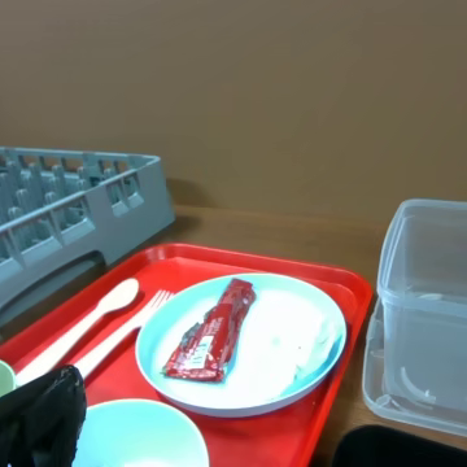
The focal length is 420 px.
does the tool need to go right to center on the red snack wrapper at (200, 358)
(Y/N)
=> N
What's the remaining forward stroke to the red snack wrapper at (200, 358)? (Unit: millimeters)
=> Still 207 millimeters.
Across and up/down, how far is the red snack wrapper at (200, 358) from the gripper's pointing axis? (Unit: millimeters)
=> It's 75 millimeters left and 174 millimeters down in the gripper's frame.
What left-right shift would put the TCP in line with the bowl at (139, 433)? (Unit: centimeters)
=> 9.6 centimeters left, more or less.
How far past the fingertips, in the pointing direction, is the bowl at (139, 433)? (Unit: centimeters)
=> About 11.9 centimeters.
